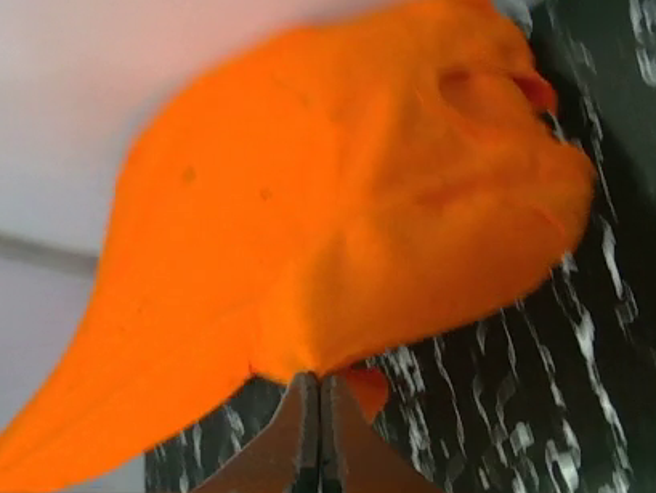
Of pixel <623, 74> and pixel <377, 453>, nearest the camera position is pixel <377, 453>.
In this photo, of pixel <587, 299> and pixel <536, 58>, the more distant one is pixel <536, 58>.
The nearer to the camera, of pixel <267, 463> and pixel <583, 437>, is pixel <267, 463>.
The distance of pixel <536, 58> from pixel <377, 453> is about 60.7 centimetres.
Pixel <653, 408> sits 46.8 centimetres from the camera.
